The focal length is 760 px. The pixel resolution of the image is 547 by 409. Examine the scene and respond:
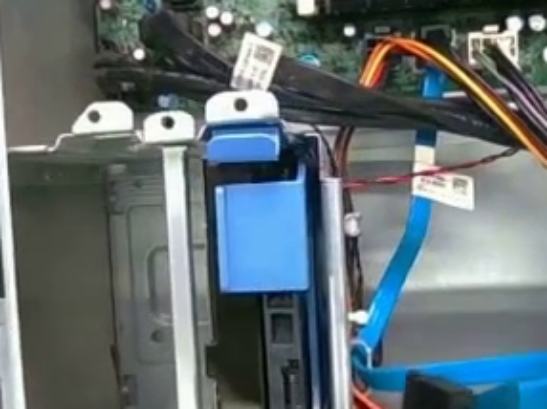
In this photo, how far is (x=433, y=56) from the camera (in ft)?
0.907

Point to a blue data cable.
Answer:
(482, 388)

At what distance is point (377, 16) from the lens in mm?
314

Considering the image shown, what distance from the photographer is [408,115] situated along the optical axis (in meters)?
0.267

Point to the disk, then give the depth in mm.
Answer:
(262,226), 184 mm

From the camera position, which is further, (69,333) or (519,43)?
(519,43)

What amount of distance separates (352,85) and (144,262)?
0.457 feet

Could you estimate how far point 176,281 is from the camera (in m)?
0.189

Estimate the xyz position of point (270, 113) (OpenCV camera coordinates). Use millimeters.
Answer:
(-1, -22, 181)

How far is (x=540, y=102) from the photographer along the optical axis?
0.266 metres

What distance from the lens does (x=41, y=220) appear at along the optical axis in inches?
10.09

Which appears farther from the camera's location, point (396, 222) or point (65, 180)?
point (396, 222)

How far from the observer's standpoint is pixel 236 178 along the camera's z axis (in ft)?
0.609

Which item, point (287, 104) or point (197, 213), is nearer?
point (197, 213)

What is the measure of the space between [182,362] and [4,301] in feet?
0.151

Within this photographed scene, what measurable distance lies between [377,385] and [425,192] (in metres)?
0.071

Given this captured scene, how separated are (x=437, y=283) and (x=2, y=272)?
0.213 m

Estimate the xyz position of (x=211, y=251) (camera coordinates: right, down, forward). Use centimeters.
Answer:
(-1.5, 1.2, 18.8)

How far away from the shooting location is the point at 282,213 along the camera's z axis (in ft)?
0.602
